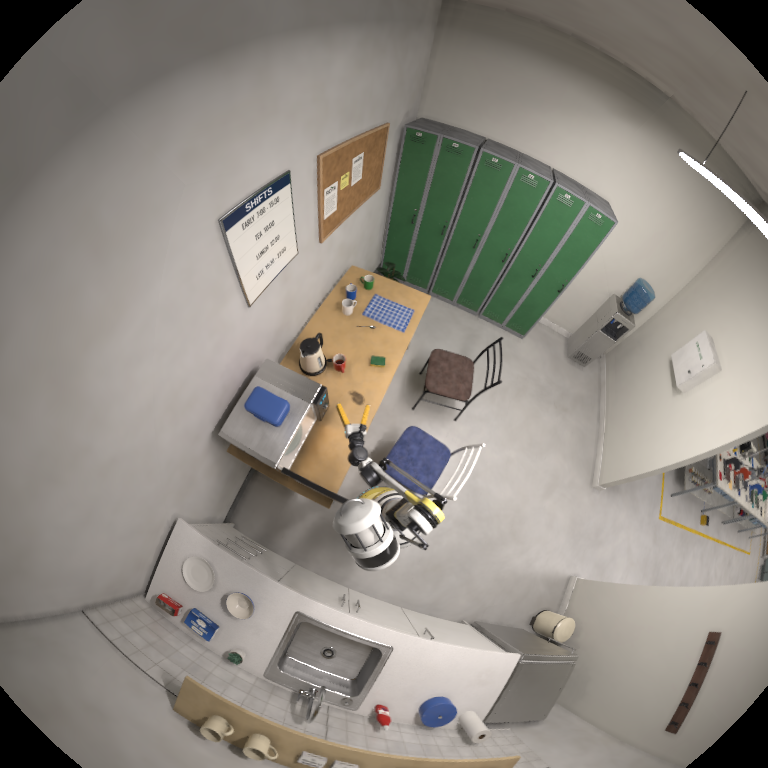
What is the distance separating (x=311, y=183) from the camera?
1.23 meters

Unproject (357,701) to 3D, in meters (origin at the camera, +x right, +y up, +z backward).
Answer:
(-0.140, -1.673, -0.891)

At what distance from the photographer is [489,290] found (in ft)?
9.21

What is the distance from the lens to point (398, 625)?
1325 millimetres

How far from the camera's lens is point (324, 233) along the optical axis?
1.64m

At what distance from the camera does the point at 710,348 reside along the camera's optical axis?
1293 millimetres

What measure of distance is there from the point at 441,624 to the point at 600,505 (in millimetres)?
2147

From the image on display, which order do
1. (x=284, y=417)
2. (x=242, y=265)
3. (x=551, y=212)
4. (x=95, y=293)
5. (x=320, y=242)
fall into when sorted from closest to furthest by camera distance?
(x=95, y=293), (x=242, y=265), (x=284, y=417), (x=320, y=242), (x=551, y=212)

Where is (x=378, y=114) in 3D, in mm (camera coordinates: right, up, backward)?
(-36, 1754, -1347)

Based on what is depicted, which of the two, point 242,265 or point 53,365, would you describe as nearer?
point 53,365

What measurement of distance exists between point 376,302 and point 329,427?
995 mm

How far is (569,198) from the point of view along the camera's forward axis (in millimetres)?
1621

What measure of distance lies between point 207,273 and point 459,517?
7.969 feet

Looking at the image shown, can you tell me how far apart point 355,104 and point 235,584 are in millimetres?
2615

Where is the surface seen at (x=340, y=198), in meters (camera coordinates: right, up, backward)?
(-0.272, 1.159, -1.574)

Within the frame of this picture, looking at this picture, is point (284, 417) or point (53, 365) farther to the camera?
point (284, 417)

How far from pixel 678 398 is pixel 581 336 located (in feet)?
4.73

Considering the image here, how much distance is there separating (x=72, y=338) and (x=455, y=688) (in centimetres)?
224.1

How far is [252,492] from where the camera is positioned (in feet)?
7.02

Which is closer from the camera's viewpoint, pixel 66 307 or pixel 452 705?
pixel 66 307

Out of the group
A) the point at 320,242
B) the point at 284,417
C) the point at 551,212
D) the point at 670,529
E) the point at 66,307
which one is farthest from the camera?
the point at 670,529

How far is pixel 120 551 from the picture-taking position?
2.639 feet

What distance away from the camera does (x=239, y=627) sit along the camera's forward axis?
3.314ft
